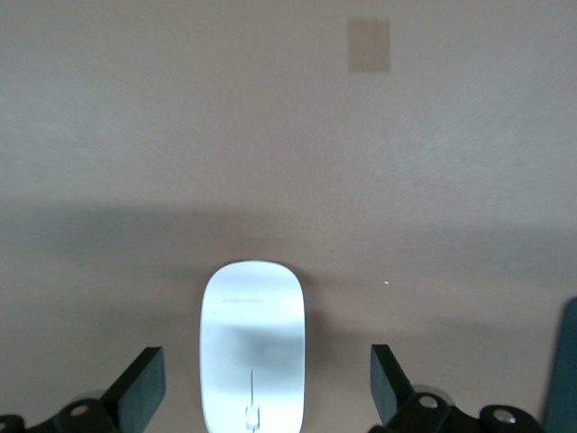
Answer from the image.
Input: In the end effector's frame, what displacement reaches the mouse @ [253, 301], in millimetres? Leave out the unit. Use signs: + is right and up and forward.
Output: -11, +14, +33
